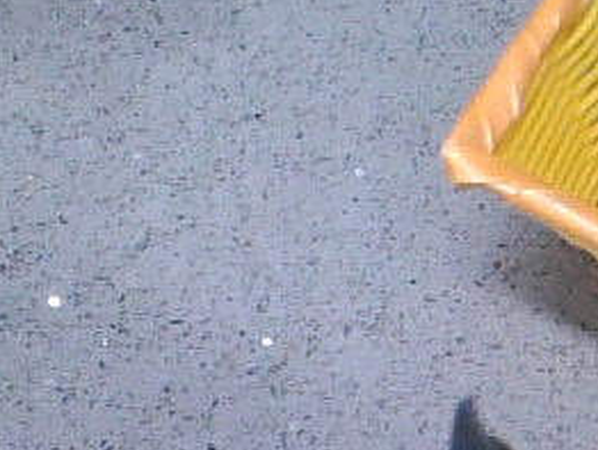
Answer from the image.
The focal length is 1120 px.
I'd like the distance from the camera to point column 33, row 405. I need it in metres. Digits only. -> 0.352
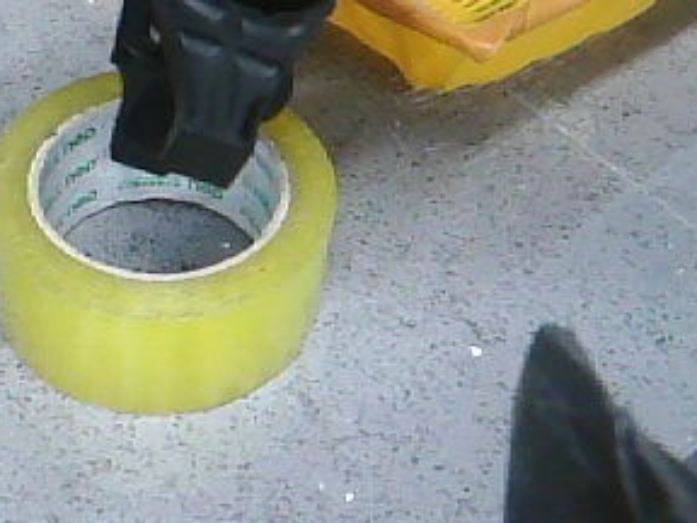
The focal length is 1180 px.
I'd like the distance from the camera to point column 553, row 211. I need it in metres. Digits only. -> 0.447
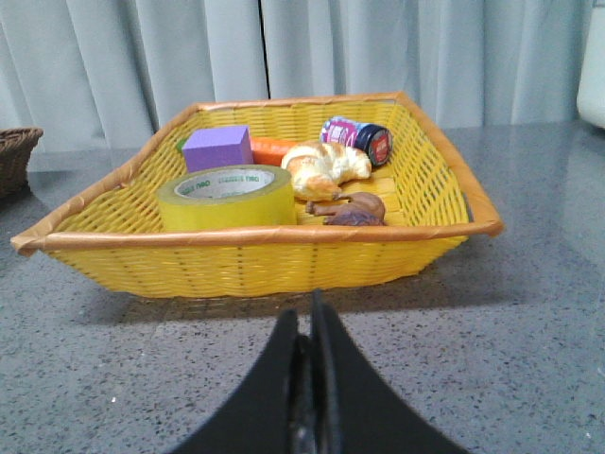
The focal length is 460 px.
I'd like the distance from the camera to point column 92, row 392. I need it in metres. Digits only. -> 0.253
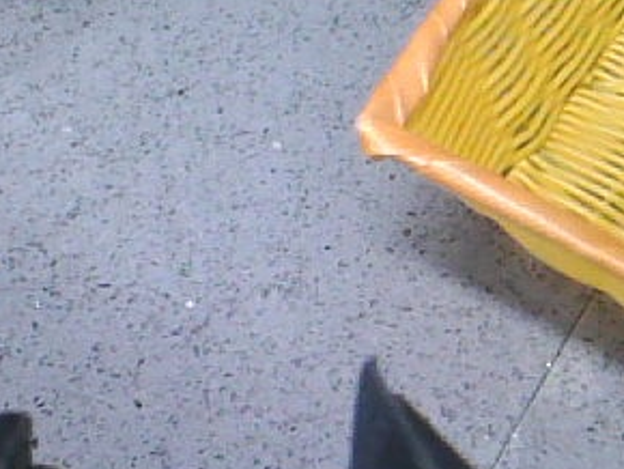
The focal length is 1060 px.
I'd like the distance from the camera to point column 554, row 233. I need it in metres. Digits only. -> 0.290
